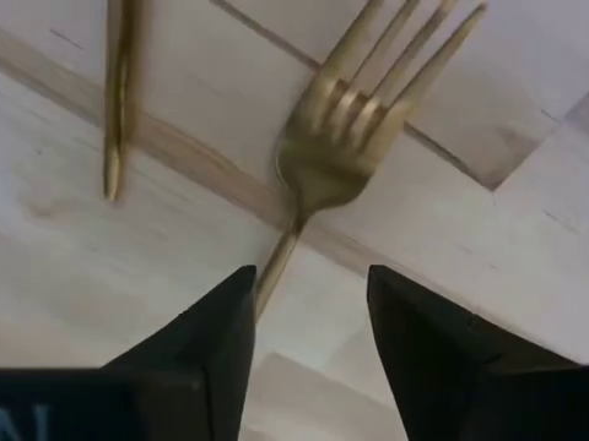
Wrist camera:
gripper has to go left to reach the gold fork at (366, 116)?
No
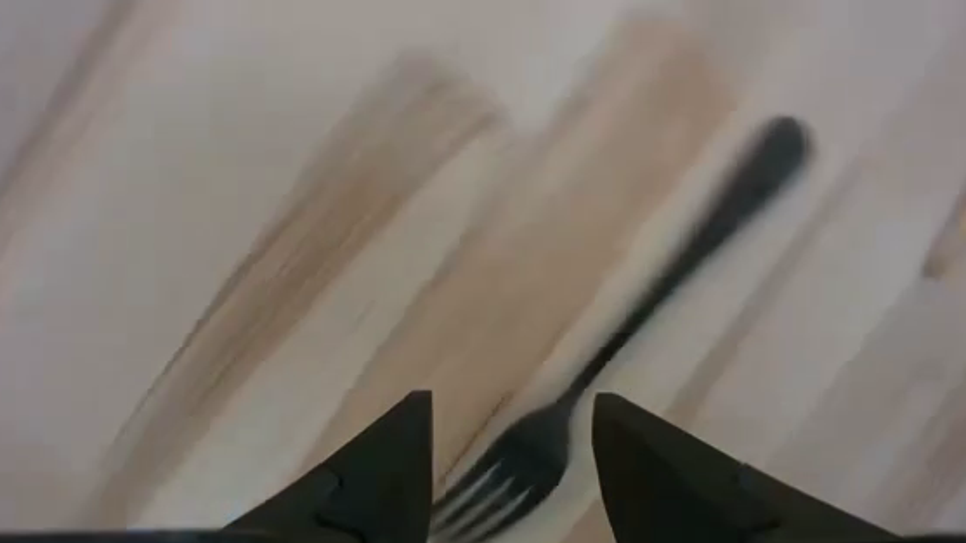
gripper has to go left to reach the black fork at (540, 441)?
No
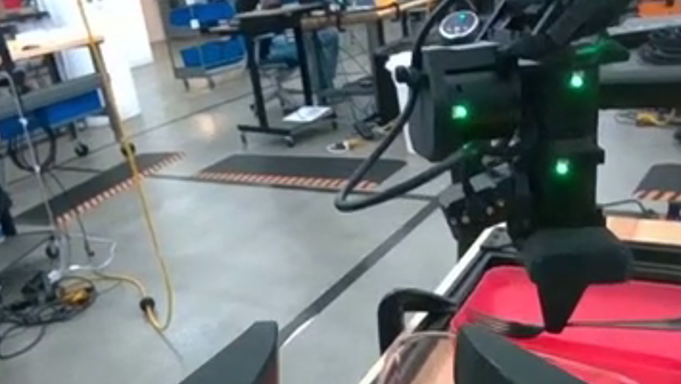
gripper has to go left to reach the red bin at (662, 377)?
No
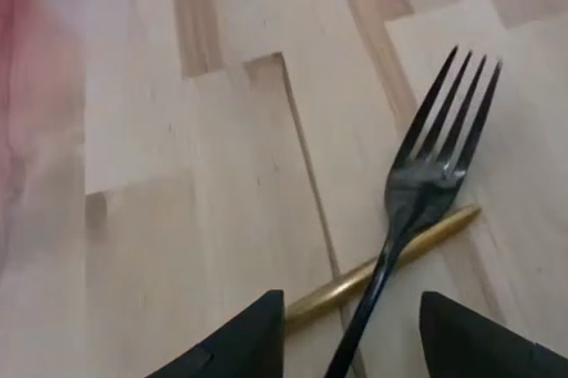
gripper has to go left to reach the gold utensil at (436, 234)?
No
